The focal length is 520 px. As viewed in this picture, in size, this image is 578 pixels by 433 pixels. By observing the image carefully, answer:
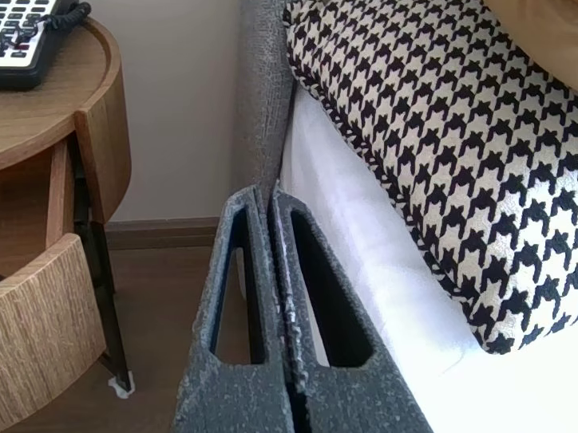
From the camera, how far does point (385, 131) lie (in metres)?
0.37

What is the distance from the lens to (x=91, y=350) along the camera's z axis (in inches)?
16.85

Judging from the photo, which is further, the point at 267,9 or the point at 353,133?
the point at 267,9

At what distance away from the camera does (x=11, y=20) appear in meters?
0.52

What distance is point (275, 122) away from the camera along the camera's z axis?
59.8 centimetres

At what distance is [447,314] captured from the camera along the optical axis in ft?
1.14

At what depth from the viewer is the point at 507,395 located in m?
0.34

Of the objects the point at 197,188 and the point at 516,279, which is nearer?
the point at 516,279

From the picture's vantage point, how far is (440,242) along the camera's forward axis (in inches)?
12.68

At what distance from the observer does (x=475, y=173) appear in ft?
1.07

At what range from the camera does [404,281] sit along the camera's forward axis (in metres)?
0.38

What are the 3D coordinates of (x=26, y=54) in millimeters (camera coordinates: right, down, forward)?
(-267, -166, 489)

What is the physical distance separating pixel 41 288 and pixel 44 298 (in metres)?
0.01

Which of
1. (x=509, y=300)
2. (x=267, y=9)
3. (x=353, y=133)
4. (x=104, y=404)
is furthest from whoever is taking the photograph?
(x=104, y=404)

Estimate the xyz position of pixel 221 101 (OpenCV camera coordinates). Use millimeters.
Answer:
(-124, -207, 921)

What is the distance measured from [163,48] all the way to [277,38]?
368 mm

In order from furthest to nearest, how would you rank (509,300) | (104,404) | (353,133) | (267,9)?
(104,404) > (267,9) > (353,133) > (509,300)

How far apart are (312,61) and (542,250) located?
0.25 metres

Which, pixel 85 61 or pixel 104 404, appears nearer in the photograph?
pixel 85 61

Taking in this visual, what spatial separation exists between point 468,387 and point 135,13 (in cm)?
70.4

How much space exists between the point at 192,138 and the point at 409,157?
0.68 m

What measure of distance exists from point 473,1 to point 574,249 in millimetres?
226

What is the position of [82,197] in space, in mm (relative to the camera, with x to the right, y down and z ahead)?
(-221, -20, 524)
